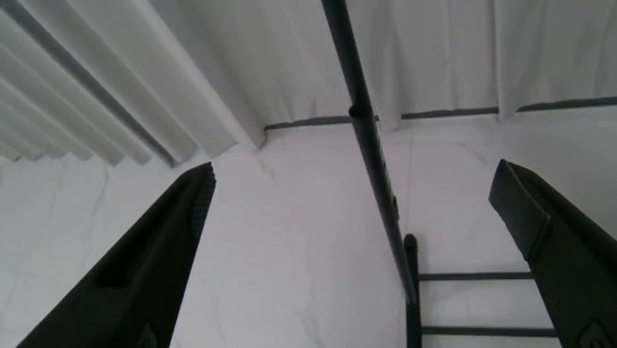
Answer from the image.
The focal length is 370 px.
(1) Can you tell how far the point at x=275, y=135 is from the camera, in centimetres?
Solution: Approx. 154.0 cm.
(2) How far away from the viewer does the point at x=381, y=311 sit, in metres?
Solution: Approx. 0.991 m.
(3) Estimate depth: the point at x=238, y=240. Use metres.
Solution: Approx. 1.284 m.
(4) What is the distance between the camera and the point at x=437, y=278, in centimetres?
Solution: Approx. 99.1 cm.
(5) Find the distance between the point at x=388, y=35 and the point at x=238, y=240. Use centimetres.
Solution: Approx. 83.4 cm.
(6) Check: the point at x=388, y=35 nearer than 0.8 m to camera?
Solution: Nope.
